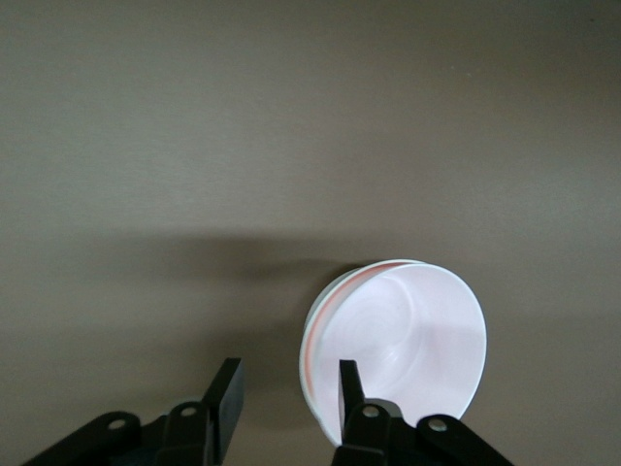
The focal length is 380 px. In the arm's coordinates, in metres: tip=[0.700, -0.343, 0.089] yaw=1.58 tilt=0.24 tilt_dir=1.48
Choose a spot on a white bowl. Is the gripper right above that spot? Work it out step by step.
White bowl: pixel (404, 317)
Where the gripper would land: (265, 314)
Gap right in the picture ≈ 0.099 m
Gap up in the picture ≈ -0.009 m
Picture right, in the arm's axes = (cos(yaw), sin(yaw)) = (cos(1.58), sin(1.58)) = (-0.009, 1.000)
Picture up, in the arm's axes = (-sin(yaw), cos(yaw)) = (-1.000, -0.009)
Move = gap right × picture right + gap up × picture up = 0.099 × (-0.009, 1.000) + (-0.009) × (-1.000, -0.009) = (0.008, 0.099) m
Target = tip + move = (0.700, -0.343) + (0.008, 0.099) = (0.708, -0.244) m
Length of the move = √(0.008² + 0.099²) = 0.099 m
Lined up (within 0.02 m)? 0.099 ≥ 0.02, so no
